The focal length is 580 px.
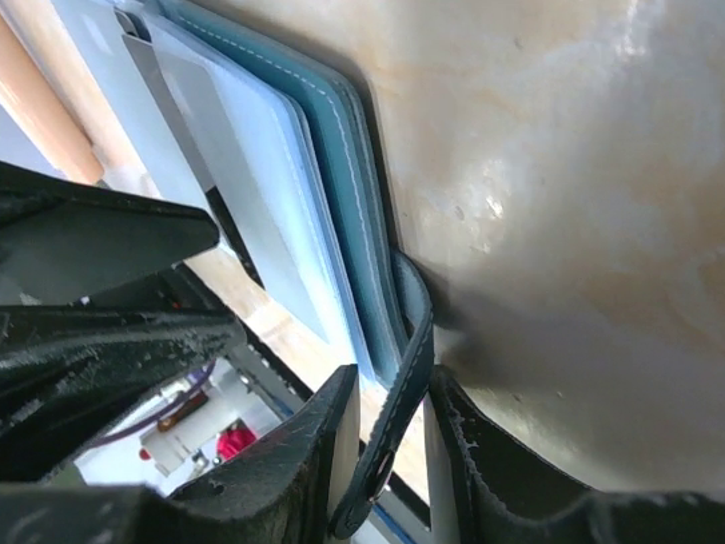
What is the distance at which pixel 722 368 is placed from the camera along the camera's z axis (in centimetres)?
6.8

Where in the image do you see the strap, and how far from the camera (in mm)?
[409,358], 117 mm

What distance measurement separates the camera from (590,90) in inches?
2.42

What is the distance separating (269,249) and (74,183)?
54 mm

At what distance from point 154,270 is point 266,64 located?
0.307ft

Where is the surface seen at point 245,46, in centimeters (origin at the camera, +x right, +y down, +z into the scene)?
(-2.2, -4.4, 11.5)

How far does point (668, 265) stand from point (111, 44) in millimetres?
157

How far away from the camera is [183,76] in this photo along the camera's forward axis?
13.5cm

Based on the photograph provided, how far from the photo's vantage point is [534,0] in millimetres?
61

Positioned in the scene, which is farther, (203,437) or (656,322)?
(203,437)

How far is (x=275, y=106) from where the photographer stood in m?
0.10

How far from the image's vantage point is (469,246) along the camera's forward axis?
0.10 m

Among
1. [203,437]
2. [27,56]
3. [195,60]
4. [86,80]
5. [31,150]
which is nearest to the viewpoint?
[195,60]

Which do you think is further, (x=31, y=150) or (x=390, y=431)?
(x=31, y=150)

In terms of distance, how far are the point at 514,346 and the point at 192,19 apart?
97 millimetres

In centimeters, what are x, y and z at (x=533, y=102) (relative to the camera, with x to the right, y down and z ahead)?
(2.1, -2.1, 6.9)

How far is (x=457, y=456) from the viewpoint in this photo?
8.8cm

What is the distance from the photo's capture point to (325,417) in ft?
0.34
